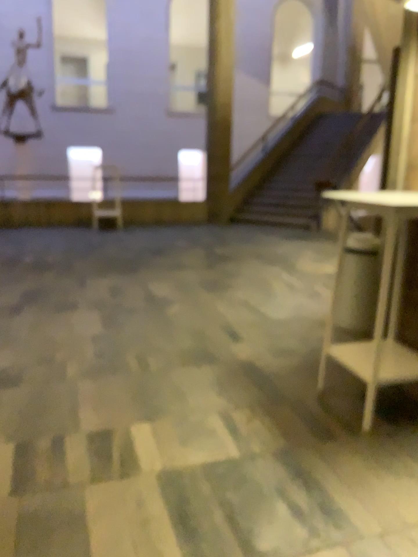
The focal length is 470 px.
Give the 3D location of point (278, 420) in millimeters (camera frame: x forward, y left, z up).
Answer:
(2564, -382, -799)

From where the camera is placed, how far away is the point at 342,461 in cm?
222

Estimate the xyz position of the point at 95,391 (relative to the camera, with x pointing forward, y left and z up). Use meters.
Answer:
(2.83, 0.67, -0.71)

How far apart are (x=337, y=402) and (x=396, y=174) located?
1.44 metres

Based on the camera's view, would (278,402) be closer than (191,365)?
Yes

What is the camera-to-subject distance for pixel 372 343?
2596 millimetres

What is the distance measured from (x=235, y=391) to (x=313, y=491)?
3.08 ft

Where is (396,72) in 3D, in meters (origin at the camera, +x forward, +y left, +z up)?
(2.88, -1.14, 1.22)

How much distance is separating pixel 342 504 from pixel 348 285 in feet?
6.81

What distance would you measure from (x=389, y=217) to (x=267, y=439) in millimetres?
1259

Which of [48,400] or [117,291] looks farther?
[117,291]

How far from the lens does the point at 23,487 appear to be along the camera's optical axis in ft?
6.56

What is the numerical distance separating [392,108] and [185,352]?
6.97 feet

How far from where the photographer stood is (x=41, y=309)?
430 centimetres

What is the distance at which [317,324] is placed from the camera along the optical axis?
162 inches

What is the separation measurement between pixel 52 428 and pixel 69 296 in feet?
7.81

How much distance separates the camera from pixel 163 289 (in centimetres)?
493

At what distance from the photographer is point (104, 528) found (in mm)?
1781

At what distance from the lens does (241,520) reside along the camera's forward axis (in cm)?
184

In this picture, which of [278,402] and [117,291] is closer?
[278,402]

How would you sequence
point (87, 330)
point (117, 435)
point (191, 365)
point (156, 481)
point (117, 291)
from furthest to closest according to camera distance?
point (117, 291) → point (87, 330) → point (191, 365) → point (117, 435) → point (156, 481)

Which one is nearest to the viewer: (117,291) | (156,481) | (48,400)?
(156,481)

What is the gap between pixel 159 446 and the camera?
2.31 m
